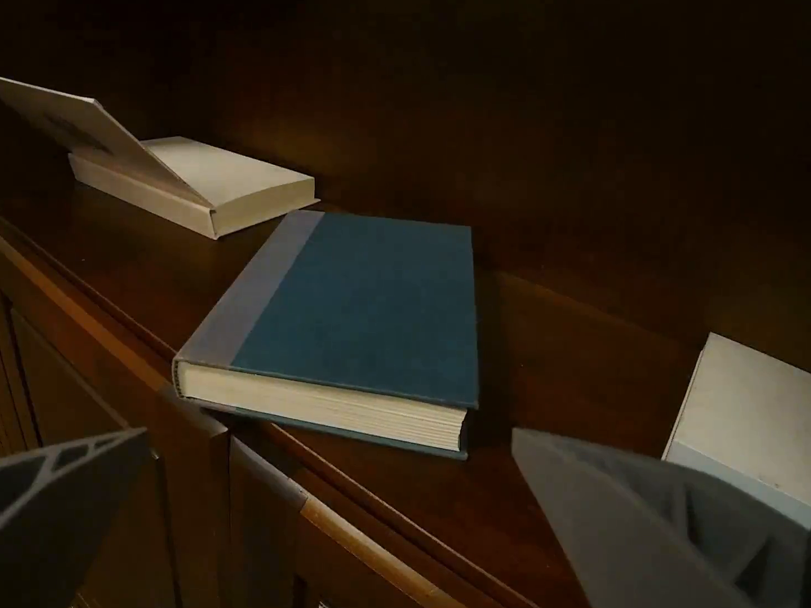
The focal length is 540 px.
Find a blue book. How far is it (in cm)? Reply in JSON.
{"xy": [343, 332], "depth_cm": 31.8}
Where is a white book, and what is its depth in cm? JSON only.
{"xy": [215, 191], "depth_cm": 51.5}
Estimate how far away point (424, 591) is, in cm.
22.5
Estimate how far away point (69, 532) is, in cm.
8.7
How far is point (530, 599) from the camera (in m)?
0.212
